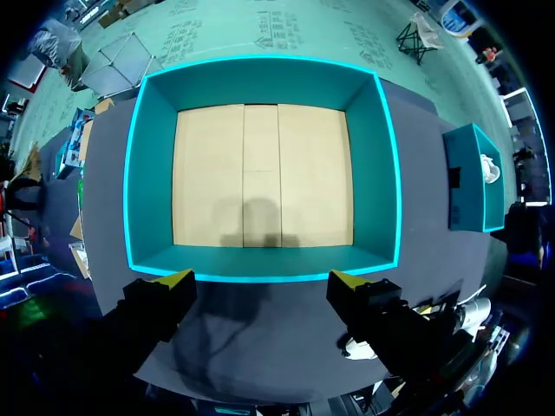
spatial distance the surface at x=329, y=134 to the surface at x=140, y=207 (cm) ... 35
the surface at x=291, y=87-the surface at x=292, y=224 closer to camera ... surface at x=291, y=87
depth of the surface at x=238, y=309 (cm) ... 34
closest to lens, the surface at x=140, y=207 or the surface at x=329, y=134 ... surface at x=140, y=207
